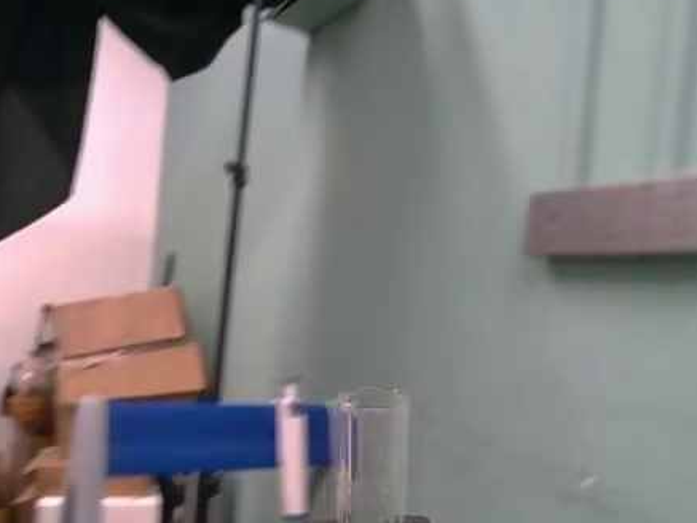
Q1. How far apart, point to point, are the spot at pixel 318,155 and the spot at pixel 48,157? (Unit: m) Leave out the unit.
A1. 0.59

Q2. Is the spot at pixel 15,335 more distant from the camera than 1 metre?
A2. yes

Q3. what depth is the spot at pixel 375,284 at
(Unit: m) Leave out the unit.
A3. 1.24

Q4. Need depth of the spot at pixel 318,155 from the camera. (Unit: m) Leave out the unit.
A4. 1.50

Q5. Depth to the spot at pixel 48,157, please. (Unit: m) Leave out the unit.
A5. 1.18

